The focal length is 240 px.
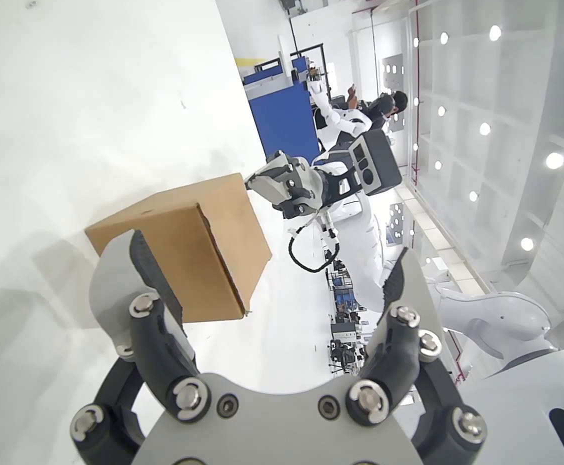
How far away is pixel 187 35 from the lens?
0.32 meters

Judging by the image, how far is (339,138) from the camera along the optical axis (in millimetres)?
2234

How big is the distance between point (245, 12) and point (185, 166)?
176.48 inches

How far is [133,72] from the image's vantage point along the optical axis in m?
0.20

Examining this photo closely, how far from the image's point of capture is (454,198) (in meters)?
5.59

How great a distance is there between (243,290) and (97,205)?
0.371 ft

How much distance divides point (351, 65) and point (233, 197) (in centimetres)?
697.6

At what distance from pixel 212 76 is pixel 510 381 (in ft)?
2.23

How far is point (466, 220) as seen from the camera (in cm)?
546.9

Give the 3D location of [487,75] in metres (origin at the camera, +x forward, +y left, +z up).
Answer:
(3.890, -3.486, 2.664)

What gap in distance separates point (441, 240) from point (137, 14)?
6.95m

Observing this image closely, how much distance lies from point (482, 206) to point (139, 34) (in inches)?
246.45

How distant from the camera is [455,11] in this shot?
4117 mm

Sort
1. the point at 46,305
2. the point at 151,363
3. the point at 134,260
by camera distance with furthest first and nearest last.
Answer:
1. the point at 46,305
2. the point at 134,260
3. the point at 151,363

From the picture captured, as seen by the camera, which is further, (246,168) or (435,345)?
(246,168)

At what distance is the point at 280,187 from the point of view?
0.908ft

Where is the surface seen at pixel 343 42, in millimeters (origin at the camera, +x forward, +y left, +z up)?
(5522, -1422, 4424)

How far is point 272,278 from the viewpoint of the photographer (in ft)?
1.63

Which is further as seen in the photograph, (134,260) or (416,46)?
(416,46)

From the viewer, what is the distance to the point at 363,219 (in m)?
0.45

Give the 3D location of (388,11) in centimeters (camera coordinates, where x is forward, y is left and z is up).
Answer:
(517.7, -237.7, 492.3)

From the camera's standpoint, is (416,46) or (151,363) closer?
(151,363)

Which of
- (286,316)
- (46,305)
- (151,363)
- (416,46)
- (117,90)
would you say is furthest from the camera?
(416,46)
